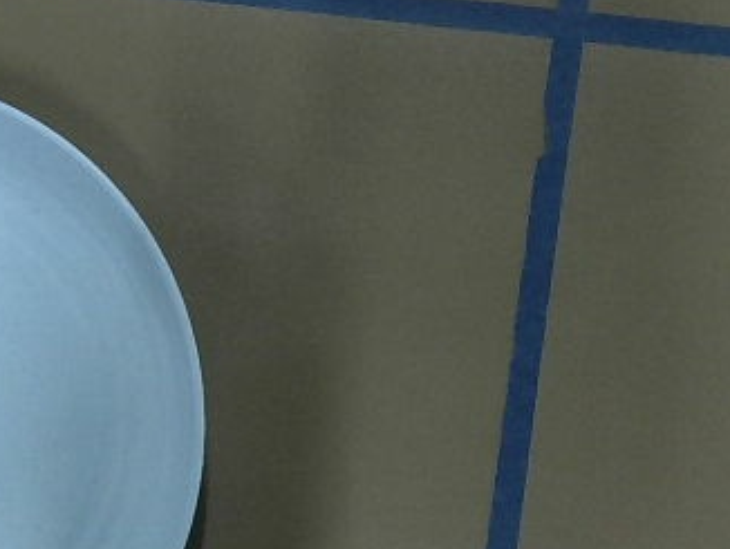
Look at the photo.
How far from the camera would you say the spot at (x=442, y=543) is? Use cm. Close to 34.6 cm.
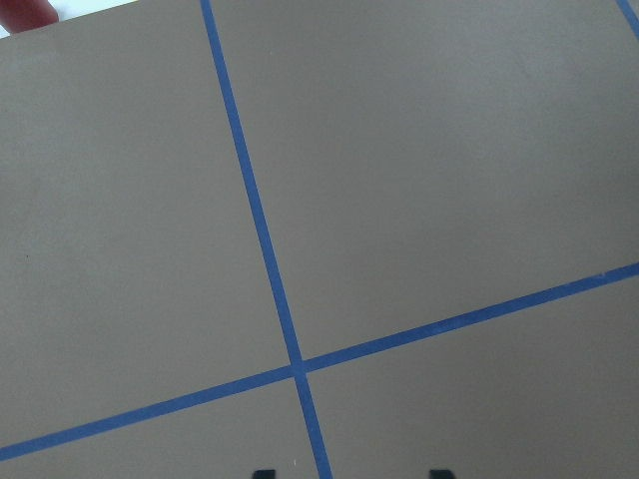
How far from the camera would you say the spot at (x=270, y=199) is? Use cm. Close to 42.0 cm.
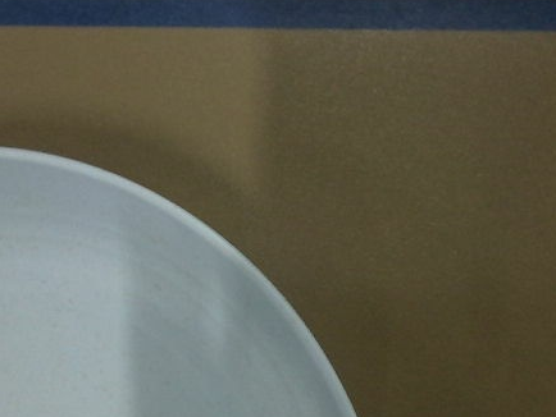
How far from the camera would you say the spot at (x=455, y=74) is? Use cm. Close to 17.5 cm.
